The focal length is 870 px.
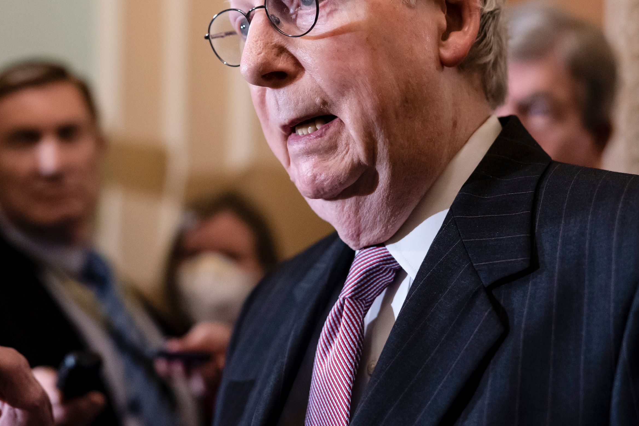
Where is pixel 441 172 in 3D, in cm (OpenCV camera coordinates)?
(17, -6, 123)

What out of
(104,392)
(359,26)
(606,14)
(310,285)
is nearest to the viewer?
(359,26)

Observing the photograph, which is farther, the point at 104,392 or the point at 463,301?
the point at 104,392

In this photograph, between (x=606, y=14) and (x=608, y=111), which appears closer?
(x=608, y=111)

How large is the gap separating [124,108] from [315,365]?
2.40 metres

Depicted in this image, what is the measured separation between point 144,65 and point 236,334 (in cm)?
212

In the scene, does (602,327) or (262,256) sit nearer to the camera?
(602,327)

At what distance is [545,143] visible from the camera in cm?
228

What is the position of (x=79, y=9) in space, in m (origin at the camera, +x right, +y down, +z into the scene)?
(-0.98, -0.83, 3.46)

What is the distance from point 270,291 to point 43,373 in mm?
583

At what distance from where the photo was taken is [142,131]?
3.45 metres

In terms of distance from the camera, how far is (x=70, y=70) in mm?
3110

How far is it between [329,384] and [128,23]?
258 centimetres

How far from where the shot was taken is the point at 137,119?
3.45 meters

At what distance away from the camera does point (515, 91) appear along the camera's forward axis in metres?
2.31

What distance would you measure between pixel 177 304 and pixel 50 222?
2.41ft

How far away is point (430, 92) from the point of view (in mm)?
1203

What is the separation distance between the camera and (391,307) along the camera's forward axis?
48.3 inches

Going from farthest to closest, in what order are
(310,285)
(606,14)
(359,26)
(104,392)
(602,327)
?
(606,14) > (104,392) > (310,285) > (359,26) > (602,327)

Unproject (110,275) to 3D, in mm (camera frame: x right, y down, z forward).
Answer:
(-676, 202, 2789)

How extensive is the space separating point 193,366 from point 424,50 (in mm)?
1253

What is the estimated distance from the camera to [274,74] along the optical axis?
3.92ft

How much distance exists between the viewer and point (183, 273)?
3.23m
